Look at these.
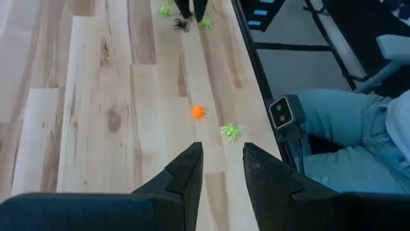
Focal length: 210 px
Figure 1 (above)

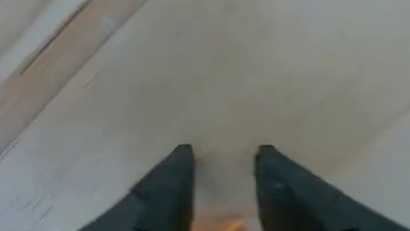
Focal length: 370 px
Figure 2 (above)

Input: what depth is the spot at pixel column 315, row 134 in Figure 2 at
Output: 11.1 cm
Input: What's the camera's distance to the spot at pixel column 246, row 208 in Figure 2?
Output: 11.7 cm
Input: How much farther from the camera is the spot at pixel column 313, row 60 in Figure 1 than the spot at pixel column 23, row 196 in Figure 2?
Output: 165.9 cm
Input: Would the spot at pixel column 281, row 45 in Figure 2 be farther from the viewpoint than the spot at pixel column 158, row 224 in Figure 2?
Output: yes
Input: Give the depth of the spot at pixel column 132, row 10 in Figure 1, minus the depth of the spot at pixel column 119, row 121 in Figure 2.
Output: 27.9 cm
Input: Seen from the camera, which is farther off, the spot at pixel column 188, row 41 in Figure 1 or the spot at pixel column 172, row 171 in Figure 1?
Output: the spot at pixel column 188, row 41 in Figure 1
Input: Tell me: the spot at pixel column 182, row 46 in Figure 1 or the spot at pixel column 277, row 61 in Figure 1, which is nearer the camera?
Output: the spot at pixel column 182, row 46 in Figure 1
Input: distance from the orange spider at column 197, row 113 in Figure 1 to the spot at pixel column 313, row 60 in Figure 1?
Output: 178.8 cm
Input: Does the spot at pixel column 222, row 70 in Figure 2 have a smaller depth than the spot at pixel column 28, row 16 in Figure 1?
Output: yes
